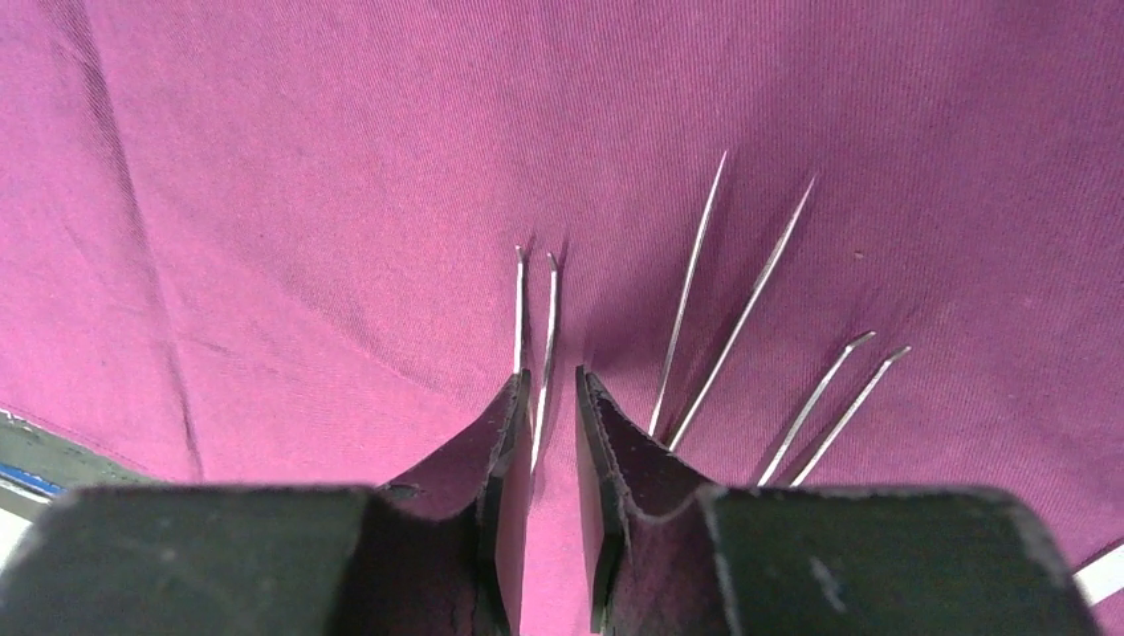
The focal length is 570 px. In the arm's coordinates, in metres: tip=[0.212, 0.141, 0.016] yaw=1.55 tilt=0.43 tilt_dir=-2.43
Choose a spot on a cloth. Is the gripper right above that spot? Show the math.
Cloth: pixel (286, 162)
Spot straight below the gripper: (561, 367)
Offset right in the image ~ -0.073 m
Offset up in the image ~ 0.050 m
Image right, in the arm's axes = (cos(yaw), sin(yaw)) = (cos(1.55), sin(1.55)) = (0.021, 1.000)
Image up, in the arm's axes = (-sin(yaw), cos(yaw)) = (-1.000, 0.021)
Move = offset right * image right + offset up * image up = -0.073 * (0.021, 1.000) + 0.050 * (-1.000, 0.021) = (-0.052, -0.072) m
New position = tip + move = (0.212, 0.141) + (-0.052, -0.072) = (0.160, 0.069) m
Distance to move = sqrt((-0.052)**2 + (-0.072)**2) = 0.089 m
Lined up (within 0.02 m)? 0.089 >= 0.02, so no
